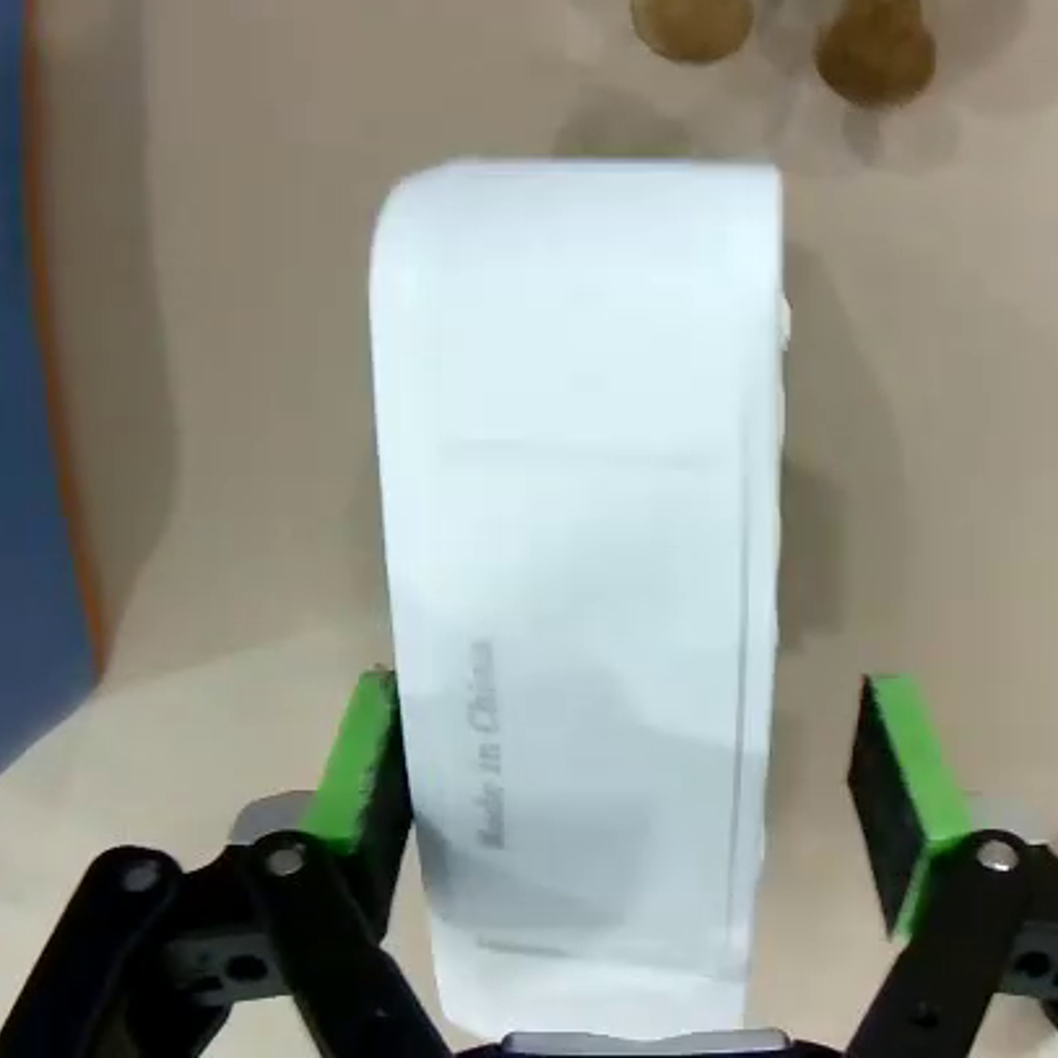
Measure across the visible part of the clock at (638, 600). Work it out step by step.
Actual size ≈ 4.5 cm
Edge pixels: (391, 600), (775, 600)
Size in pixels = 775 − 391 = 384 px
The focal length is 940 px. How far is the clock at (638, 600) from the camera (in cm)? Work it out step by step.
Depth = focal length × actual size / size in pixels = 940 × 4.5 / 384 = 11.0 cm
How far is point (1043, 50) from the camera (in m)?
0.142
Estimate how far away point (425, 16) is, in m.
0.161
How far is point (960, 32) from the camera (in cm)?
14.4
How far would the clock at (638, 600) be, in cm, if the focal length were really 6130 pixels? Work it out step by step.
Depth = focal length × actual size / size in pixels = 6130 × 4.5 / 384 = 71.8 cm
